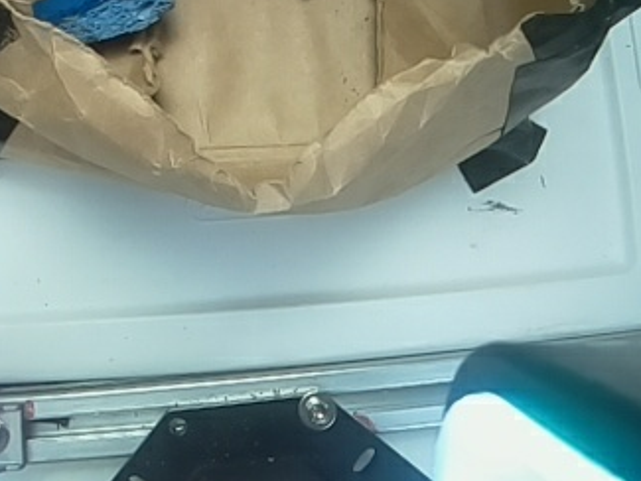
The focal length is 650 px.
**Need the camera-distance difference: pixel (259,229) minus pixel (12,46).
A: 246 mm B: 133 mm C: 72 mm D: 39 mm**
B

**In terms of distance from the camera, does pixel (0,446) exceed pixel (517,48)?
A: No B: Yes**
B

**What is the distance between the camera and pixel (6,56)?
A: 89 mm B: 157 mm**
B

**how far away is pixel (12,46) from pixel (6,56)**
3 mm

